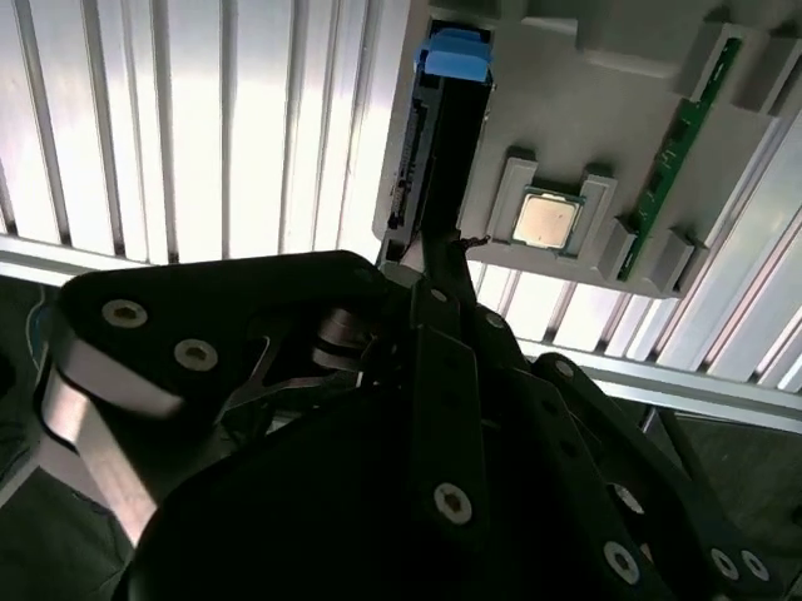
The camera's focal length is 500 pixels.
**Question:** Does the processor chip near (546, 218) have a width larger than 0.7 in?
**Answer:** Yes

